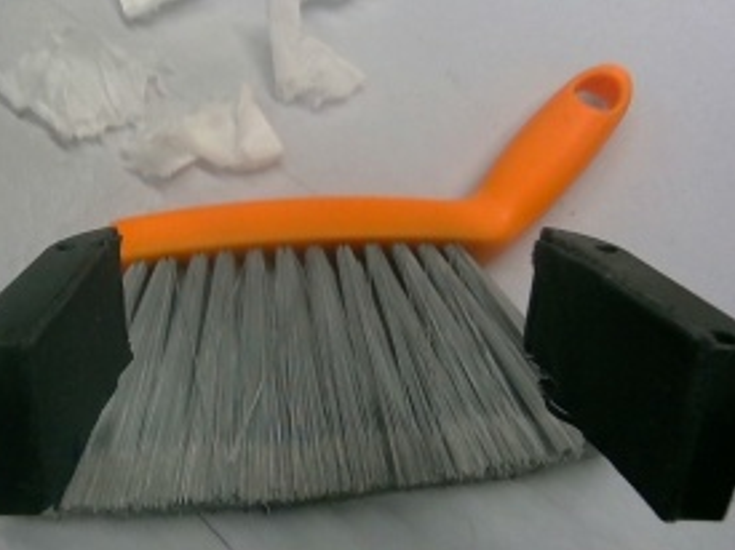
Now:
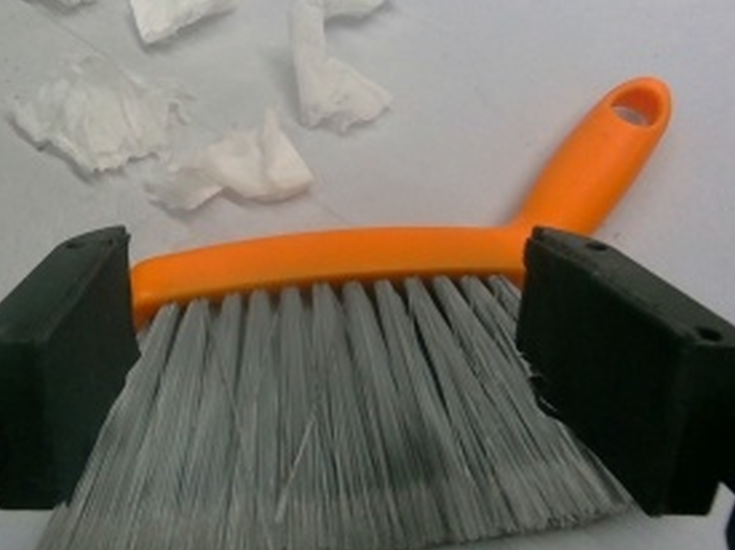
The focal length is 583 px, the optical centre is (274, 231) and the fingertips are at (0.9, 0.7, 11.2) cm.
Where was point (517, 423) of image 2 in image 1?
[463, 380]
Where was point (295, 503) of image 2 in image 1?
[249, 447]
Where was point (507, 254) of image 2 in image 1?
[466, 225]
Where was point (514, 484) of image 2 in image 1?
[456, 436]
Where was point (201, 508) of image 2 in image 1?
[161, 450]
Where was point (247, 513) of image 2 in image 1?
[203, 455]
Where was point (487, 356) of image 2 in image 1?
[439, 319]
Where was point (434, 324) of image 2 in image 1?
[390, 288]
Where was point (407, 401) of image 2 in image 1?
[361, 360]
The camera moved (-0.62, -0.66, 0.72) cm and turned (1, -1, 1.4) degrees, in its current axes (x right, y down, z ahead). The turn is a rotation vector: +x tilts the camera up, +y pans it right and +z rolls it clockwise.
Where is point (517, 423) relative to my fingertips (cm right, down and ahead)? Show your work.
Same point in image 1: (463, 380)
Lens distortion: small
Corrected for the turn = (463, 380) rotated by (-1, 1, -1.4) degrees = (479, 387)
Shift in x = 479 - 517 = -38 px
Pixels from centre = 479 - 274 = 205 px
Depth = (focal length * move right - pixels from centre * move ahead) / shift = (583 * (-0.62) - 205 * 0.72) / (-38) = (-361.46 - 147.6) / (-38) = -509.06 / (-38) = 13.4 cm
Right of the camera = (x - centre x) * depth / focal length = (517 - 274) * 13.4 / 583 = 5.6 cm
Down from the camera = (y - centre y) * depth / focal length = (423 - 231) * 13.4 / 583 = 4.4 cm
From the fingertips = (right, down, depth) - fingertips = (5.6, 4.4, 13.4) - (0.9, 0.7, 11.2) = (4.7, 3.7, 2.2) cm
Would the fingertips close on that exact spot? no
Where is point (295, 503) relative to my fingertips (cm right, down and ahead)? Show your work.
Same point in image 1: (249, 447)
Lens distortion: small
Corrected for the turn = (249, 447) rotated by (-1, 1, -1.4) degrees = (264, 459)
Shift in y = 459 - 503 = -44 px
Pixels from centre = 459 - 231 = 228 px
Depth = (focal length * move down - pixels from centre * move ahead) / shift = (583 * (-0.66) - 228 * 0.72) / (-44) = (-384.78 - 164.16) / (-44) = -548.94 / (-44) = 12.5 cm
Right of the camera = (x - centre x) * depth / focal length = (295 - 274) * 12.5 / 583 = 0.5 cm
Down from the camera = (y - centre y) * depth / focal length = (503 - 231) * 12.5 / 583 = 5.8 cm
From the fingertips = (right, down, depth) - fingertips = (0.5, 5.8, 12.5) - (0.9, 0.7, 11.2) = (-0.4, 5.1, 1.3) cm
Would the fingertips close on that exact spot? no
